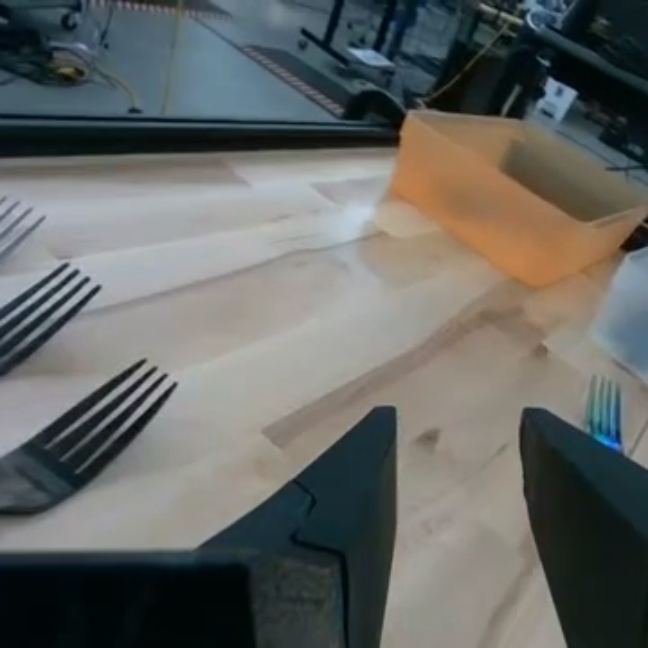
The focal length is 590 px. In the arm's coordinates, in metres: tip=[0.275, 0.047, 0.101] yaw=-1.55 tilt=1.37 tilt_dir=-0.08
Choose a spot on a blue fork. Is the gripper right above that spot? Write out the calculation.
Blue fork: pixel (605, 398)
Spot straight below the gripper: below the picture
Error right in the picture ≈ 0.176 m
Error up in the picture ≈ 0.212 m
Picture right, in the arm's axes = (cos(yaw), sin(yaw)) = (cos(-1.55), sin(-1.55)) = (0.021, -1.000)
Picture up, in the arm's axes = (-sin(yaw), cos(yaw)) = (1.000, 0.021)
Move = error right × picture right + error up × picture up = 0.176 × (0.021, -1.000) + 0.212 × (1.000, 0.021) = (0.216, -0.172) m
Goal = tip + move = (0.275, 0.047) + (0.216, -0.172) = (0.491, -0.125) m
Distance to move = √(0.216² + (-0.172)²) = 0.276 m
Lined up (within 0.02 m)? 0.276 ≥ 0.02, so no
